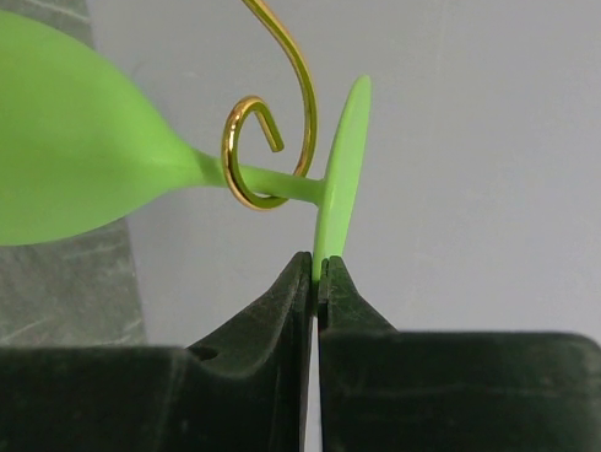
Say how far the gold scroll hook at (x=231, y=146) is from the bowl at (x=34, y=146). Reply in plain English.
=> As the crow flies, the gold scroll hook at (x=231, y=146) to the bowl at (x=34, y=146) is 5.5cm.
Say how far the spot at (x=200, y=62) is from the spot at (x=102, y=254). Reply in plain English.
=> As the crow flies, the spot at (x=200, y=62) to the spot at (x=102, y=254) is 21.4cm.
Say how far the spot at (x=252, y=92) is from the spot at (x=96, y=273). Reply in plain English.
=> As the crow flies, the spot at (x=252, y=92) to the spot at (x=96, y=273) is 23.7cm.
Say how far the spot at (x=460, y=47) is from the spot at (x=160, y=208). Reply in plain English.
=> As the crow flies, the spot at (x=460, y=47) to the spot at (x=160, y=208) is 31.2cm.
